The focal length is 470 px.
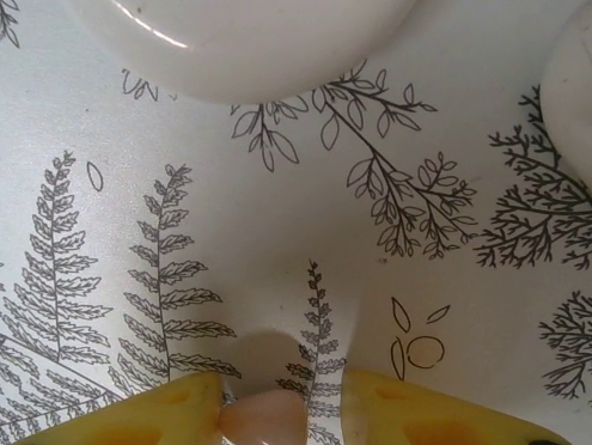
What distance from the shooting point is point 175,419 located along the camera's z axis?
0.232 feet

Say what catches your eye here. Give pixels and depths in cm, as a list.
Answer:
- white rounded disc (236,0): 4.9 cm

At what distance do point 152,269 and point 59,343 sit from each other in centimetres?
2.8

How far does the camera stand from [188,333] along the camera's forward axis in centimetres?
9.0

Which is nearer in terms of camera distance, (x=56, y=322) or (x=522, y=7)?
(x=522, y=7)

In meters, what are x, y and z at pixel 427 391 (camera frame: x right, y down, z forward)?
(0.022, 0.029, 0.080)

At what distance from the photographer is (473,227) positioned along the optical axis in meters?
0.080

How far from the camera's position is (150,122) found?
0.245 ft

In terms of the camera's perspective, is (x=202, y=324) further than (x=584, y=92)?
Yes

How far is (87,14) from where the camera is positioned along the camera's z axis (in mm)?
53

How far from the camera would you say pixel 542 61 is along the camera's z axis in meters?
0.069

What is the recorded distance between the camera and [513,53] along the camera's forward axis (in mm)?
69

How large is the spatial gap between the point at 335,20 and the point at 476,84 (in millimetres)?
30

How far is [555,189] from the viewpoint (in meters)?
0.077

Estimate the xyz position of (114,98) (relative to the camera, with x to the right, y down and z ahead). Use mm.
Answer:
(-29, -20, 73)

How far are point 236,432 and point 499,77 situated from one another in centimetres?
7.6

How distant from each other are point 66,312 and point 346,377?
0.182 feet
